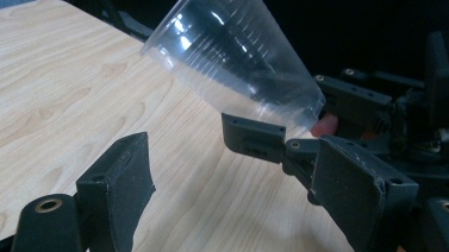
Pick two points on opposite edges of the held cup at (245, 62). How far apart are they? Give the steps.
True size ≈ 5.3 cm
Opposite edges: (214, 106), (275, 23)
Size in pixels = √((275 - 214)² + (106 - 23)²) = 103 px
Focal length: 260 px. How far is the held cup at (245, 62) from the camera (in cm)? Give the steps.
Depth = focal length × true size / size in pixels = 260 × 5.3 / 103 = 13.4 cm
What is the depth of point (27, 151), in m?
0.225
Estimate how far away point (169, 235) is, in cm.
20.9
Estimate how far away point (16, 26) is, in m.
0.332
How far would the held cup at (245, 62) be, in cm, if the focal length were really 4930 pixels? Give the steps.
Depth = focal length × true size / size in pixels = 4930 × 5.3 / 103 = 253.7 cm
